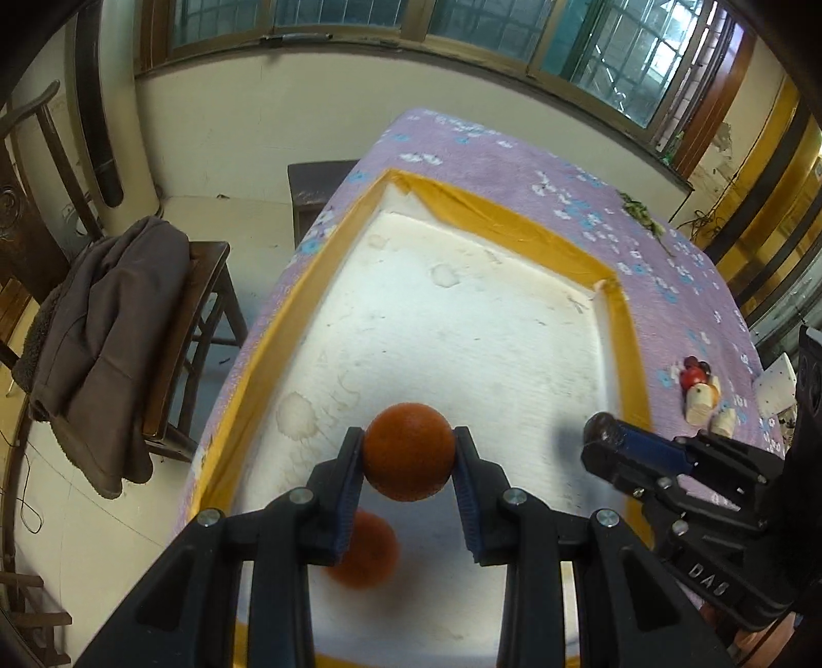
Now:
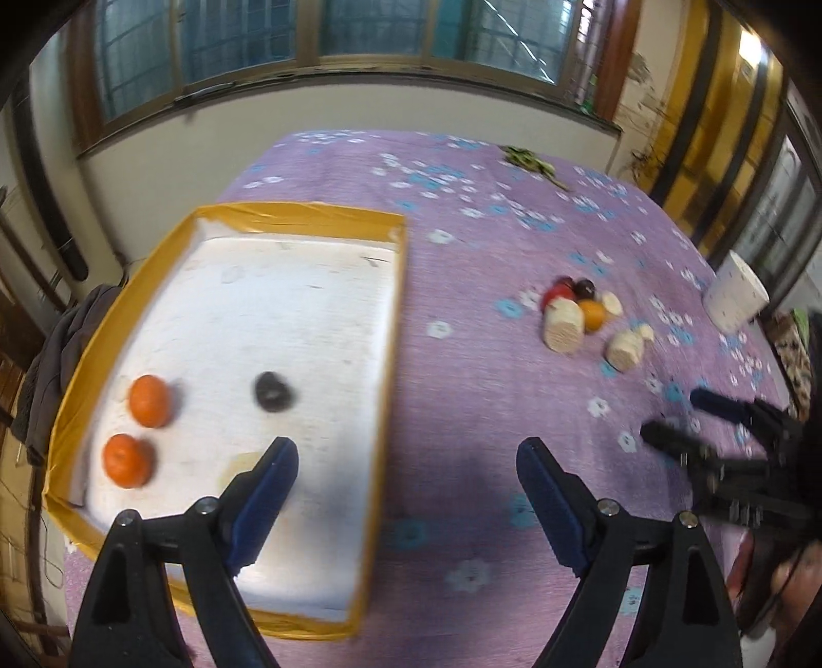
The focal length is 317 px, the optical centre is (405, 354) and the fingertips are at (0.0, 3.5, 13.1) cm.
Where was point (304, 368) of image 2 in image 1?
[555, 421]
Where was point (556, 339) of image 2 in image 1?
[693, 415]
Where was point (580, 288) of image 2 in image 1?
[705, 371]
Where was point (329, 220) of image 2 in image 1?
[547, 247]
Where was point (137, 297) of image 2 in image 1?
[320, 274]
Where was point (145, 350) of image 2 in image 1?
[333, 359]
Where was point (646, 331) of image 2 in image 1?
[732, 413]
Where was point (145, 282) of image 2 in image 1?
[333, 252]
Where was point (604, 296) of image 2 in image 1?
[713, 379]
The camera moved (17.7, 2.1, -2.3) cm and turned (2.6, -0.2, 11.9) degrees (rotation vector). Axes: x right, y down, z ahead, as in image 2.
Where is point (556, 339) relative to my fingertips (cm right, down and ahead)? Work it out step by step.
Match in image 1: (693, 415)
Lens distortion: too large to triangulate
Estimated depth ≈ 23.5 cm
Right of the camera ≈ 12.1 cm
Down from the camera ≈ -1.2 cm
Offset = (right, down, depth) - fingertips = (12.1, -1.2, 23.5) - (0.0, 3.5, 13.1) = (12.1, -4.7, 10.4) cm
Between the fingers? no
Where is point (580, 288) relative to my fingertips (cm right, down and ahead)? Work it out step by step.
Match in image 1: (705, 371)
Lens distortion: too large to triangulate
Estimated depth ≈ 27.0 cm
Right of the camera ≈ 17.0 cm
Down from the camera ≈ -6.4 cm
Offset = (right, down, depth) - fingertips = (17.0, -6.4, 27.0) - (0.0, 3.5, 13.1) = (17.0, -9.9, 13.9) cm
Between the fingers? no
